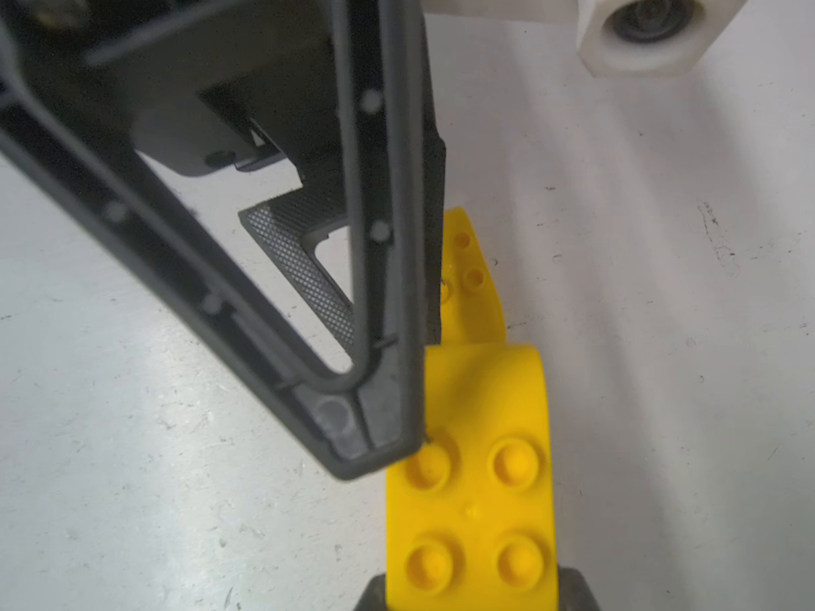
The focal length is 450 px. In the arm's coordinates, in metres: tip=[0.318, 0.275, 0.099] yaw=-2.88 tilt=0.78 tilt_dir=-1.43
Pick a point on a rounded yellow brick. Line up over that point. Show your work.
Rounded yellow brick: pixel (472, 522)
Going straight down, the gripper lands at: (457, 592)
Error right in the image ≈ 0.000 m
Error up in the image ≈ 0.013 m
Image right, in the arm's axes = (cos(yaw), sin(yaw)) = (cos(-2.88), sin(-2.88)) = (-0.966, -0.259)
Image up, in the arm's axes = (-sin(yaw), cos(yaw)) = (0.259, -0.966)
Move = error right · image right + error up · image up = 0.000 · (-0.966, -0.259) + 0.013 · (0.259, -0.966) = (0.003, -0.013) m
New position = tip + move = (0.318, 0.275) + (0.003, -0.013) = (0.321, 0.262) m
Length of the move = √(0.003² + (-0.013)²) = 0.013 m
Lined up before the move (within 0.02 m)? 0.013 < 0.02, so yes
